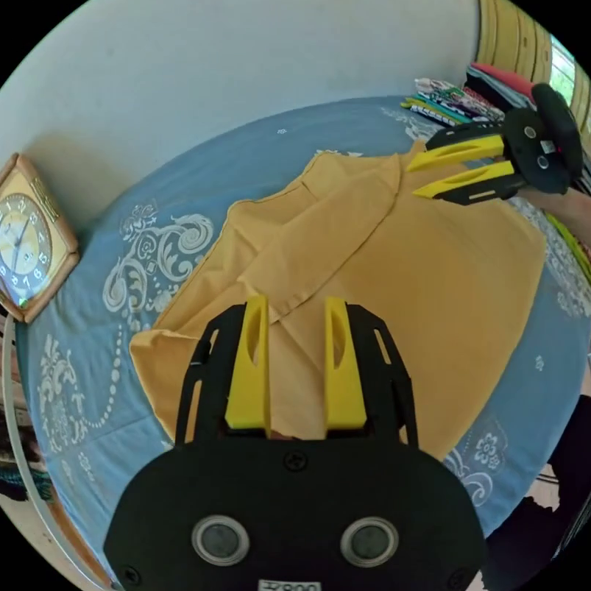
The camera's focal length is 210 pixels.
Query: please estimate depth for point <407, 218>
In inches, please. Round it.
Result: 11 inches
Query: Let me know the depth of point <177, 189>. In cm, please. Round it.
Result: 41 centimeters
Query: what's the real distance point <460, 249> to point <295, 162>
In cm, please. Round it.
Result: 36 centimeters
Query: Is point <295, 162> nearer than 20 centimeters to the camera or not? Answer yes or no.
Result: no
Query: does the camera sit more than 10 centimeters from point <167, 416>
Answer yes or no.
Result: yes
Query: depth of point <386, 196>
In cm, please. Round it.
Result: 30 centimeters
